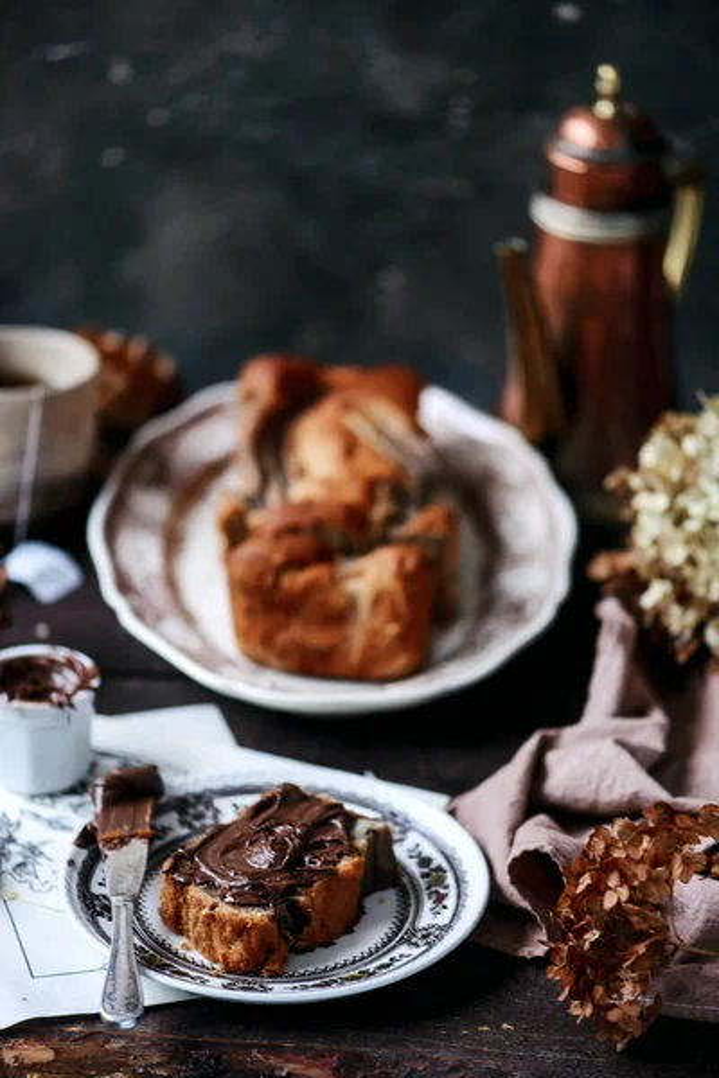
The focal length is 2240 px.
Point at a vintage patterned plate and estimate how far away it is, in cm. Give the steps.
Location: (193, 583)
Opposite edges: (92, 550), (570, 557)
Size in the image = √((570 - 92)² + (557 - 550)²) = 478 px
Physical size ≈ 26.1 cm
Depth = focal length × physical size / size in the image = 2240 × 26.1 / 478 = 122.3 cm
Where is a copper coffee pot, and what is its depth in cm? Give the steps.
Location: (599, 288)
Opposite edges: (581, 507), (617, 72)
Size in the image = √((617 - 581)² + (507 - 72)²) = 436 px
Physical size ≈ 23.8 cm
Depth = focal length × physical size / size in the image = 2240 × 23.8 / 436 = 122.3 cm
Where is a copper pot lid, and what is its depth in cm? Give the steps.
Location: (608, 155)
Opposite edges: (597, 69), (622, 211)
Size in the image = √((622 - 597)² + (211 - 69)²) = 144 px
Physical size ≈ 7.7 cm
Depth = focal length × physical size / size in the image = 2240 × 7.7 / 144 = 119.8 cm
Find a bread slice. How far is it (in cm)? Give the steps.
Location: (275, 881)
Opposite edges: (166, 924), (389, 832)
Size in the image = √((389 - 166)² + (924 - 832)²) = 241 px
Physical size ≈ 9.9 cm
Depth = focal length × physical size / size in the image = 2240 × 9.9 / 241 = 92.0 cm
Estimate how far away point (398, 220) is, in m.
1.486
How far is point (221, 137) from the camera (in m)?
1.472
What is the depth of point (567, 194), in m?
1.204
